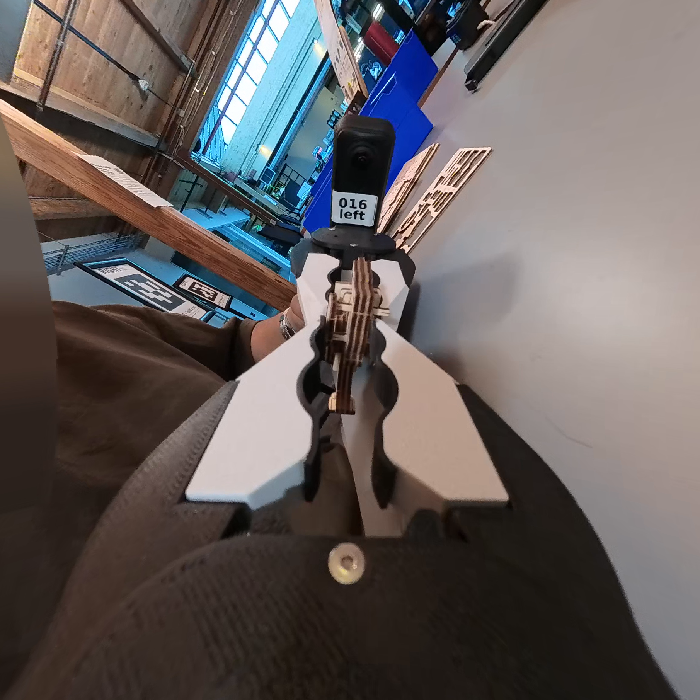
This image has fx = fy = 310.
Checking: how far is point (x=456, y=368) from my camera right now?
=> roughly 7.7 inches
Would you say point (x=582, y=378) lies more than 2 inches from where the camera is? Yes or no?
=> yes
Which lies at a shorter distance from the camera: point (x=635, y=112) or point (x=263, y=14)?
=> point (x=635, y=112)
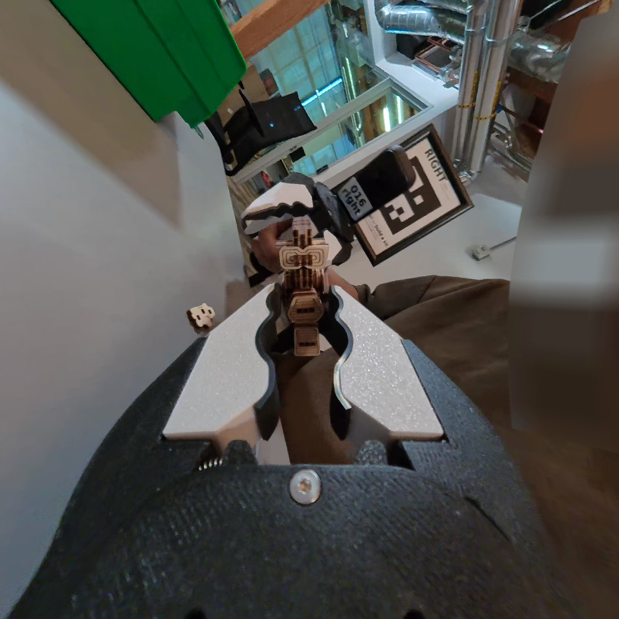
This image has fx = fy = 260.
Checking: how far is point (x=277, y=309) from my camera right now?
=> roughly 4.3 inches
Would you say point (x=167, y=460) lies more than 0.91 inches from where the camera is? Yes or no?
=> yes
Which lies at a shorter distance from the camera: point (x=372, y=223) or point (x=303, y=545)?
=> point (x=303, y=545)
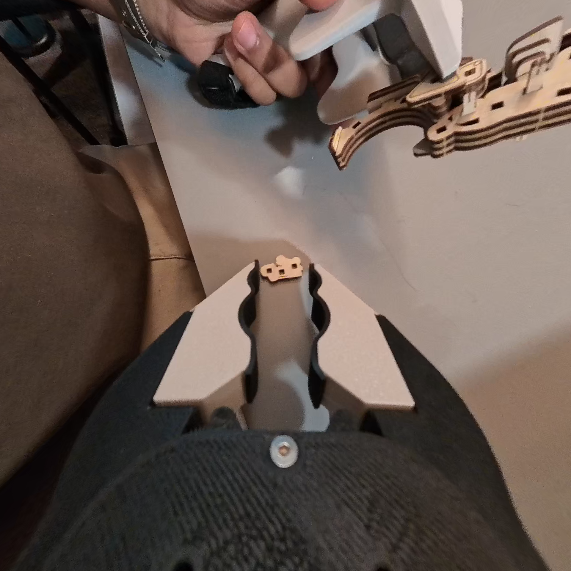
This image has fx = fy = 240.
Checking: how far is point (x=463, y=30) from my camera right now?
=> roughly 8.4 inches
Would you say point (x=283, y=274) lies more than 3.5 inches from where the camera is? Yes or no?
=> yes
Which lies at a shorter distance from the camera: point (x=116, y=238) or point (x=273, y=426)?
=> point (x=273, y=426)
